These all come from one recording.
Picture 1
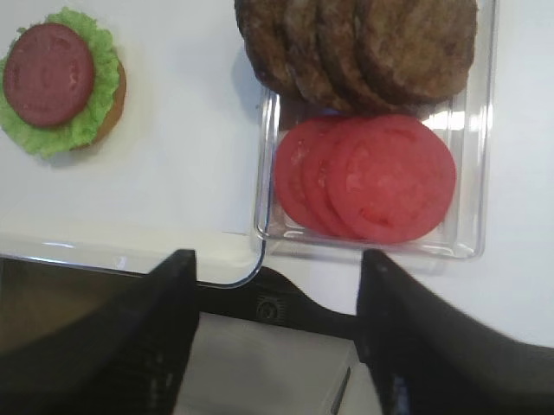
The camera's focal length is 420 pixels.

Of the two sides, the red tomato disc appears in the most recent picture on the right.
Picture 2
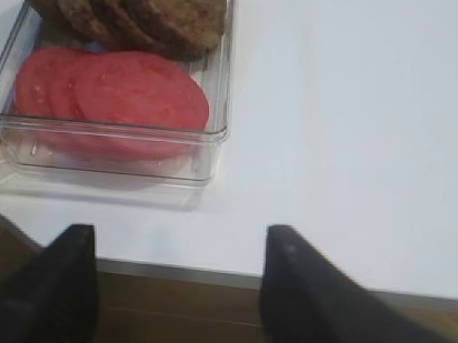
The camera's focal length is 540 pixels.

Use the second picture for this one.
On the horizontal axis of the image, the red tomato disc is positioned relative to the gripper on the left.
